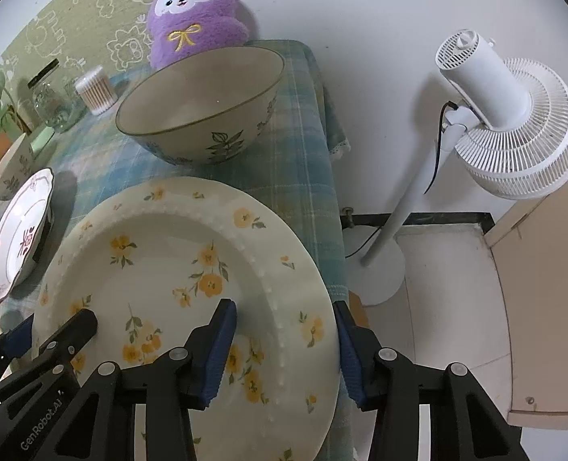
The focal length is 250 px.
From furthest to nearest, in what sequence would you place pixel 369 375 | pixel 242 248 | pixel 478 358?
pixel 478 358, pixel 242 248, pixel 369 375

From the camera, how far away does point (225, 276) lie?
127 millimetres

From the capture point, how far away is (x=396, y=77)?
1.296 feet

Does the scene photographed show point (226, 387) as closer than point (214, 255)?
Yes

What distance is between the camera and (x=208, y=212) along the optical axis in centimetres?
12.8

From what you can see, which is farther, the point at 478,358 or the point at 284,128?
the point at 478,358

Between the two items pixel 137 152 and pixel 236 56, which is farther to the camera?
pixel 137 152

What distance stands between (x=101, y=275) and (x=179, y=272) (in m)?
0.062

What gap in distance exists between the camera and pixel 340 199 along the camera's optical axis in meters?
0.782

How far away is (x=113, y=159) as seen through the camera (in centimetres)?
21.6

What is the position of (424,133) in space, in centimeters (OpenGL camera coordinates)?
(34.9, 24.7, -51.7)

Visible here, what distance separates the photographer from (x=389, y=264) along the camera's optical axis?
83.8 centimetres

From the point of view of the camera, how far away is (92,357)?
0.111 metres

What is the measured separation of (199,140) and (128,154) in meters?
0.149

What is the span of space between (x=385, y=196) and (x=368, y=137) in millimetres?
280

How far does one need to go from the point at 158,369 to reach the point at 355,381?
66 millimetres

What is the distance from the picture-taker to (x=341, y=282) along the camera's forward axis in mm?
139

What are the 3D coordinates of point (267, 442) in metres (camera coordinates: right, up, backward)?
(-0.007, -0.086, -0.074)

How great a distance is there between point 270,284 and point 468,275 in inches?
41.77

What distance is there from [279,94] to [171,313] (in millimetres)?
227

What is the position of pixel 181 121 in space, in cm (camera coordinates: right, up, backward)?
(-8.5, 9.2, -18.0)

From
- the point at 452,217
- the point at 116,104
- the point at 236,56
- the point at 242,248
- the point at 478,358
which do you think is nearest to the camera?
the point at 242,248

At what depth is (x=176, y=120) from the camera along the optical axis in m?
0.178
